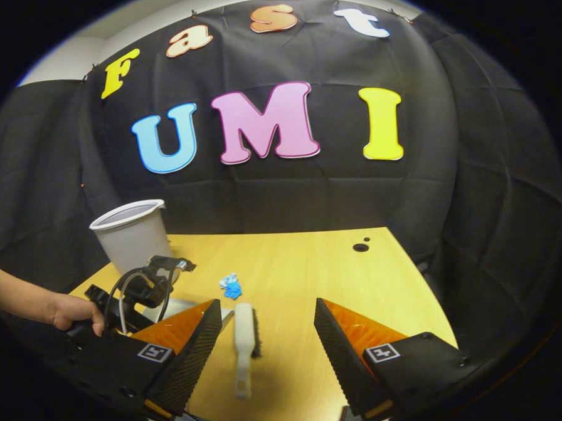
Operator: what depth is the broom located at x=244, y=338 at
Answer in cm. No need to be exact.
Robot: 25
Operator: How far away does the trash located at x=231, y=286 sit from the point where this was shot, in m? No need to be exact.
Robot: 0.43
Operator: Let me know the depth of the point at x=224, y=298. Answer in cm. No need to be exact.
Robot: 40
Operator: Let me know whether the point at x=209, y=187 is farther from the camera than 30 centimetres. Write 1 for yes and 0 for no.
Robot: 1
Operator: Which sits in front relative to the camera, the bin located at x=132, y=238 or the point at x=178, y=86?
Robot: bin located at x=132, y=238
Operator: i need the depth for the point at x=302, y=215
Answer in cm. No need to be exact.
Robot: 72
